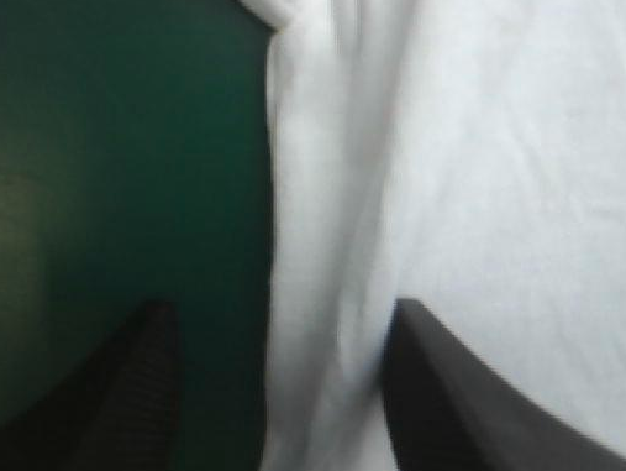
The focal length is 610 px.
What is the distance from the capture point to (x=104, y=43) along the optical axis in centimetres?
10.7

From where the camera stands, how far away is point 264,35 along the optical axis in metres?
0.11

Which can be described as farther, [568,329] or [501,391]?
[568,329]

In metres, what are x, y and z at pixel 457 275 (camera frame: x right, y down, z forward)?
(0.030, 0.008, 0.131)

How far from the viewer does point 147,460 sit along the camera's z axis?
3.90 inches

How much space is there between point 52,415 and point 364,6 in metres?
0.08

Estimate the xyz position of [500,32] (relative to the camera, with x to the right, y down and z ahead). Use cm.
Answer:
(3.5, -3.8, 11.5)

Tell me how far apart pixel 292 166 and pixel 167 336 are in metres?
0.04

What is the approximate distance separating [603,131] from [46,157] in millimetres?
110

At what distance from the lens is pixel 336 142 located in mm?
119

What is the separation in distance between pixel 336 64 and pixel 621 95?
0.191 ft

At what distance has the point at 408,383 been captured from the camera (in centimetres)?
10.4

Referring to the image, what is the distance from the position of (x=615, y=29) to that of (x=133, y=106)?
0.310ft

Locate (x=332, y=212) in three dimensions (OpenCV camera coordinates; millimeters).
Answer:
(4, -5, 121)

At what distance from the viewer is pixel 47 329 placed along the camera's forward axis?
121mm

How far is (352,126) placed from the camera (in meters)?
0.12

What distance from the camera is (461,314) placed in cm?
13.2

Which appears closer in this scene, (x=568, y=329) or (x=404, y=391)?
(x=404, y=391)

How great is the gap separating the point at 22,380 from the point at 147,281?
0.105 feet

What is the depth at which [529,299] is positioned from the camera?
0.438 feet

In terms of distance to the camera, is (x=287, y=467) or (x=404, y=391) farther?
(x=287, y=467)
